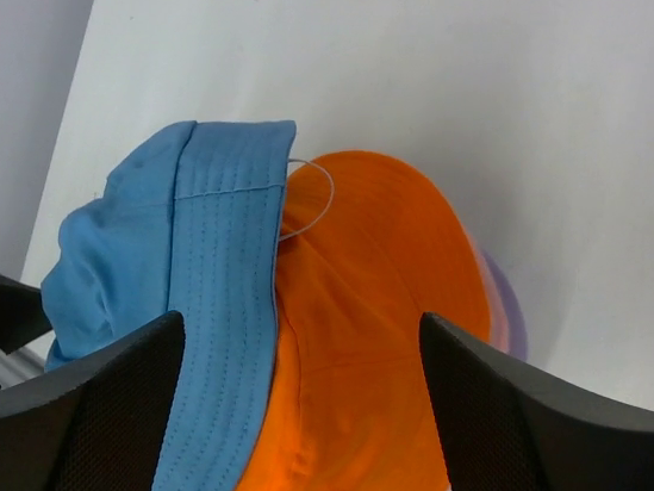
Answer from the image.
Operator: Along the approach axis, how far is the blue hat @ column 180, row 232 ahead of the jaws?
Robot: 5.8 centimetres in the pointing direction.
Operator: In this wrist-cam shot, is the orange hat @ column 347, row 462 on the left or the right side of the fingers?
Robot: Right for the orange hat @ column 347, row 462.
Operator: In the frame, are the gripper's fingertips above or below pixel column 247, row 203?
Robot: In the frame, the gripper's fingertips are below pixel column 247, row 203.
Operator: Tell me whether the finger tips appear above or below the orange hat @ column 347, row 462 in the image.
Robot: In the image, the finger tips are above the orange hat @ column 347, row 462.
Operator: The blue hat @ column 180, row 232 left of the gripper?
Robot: yes
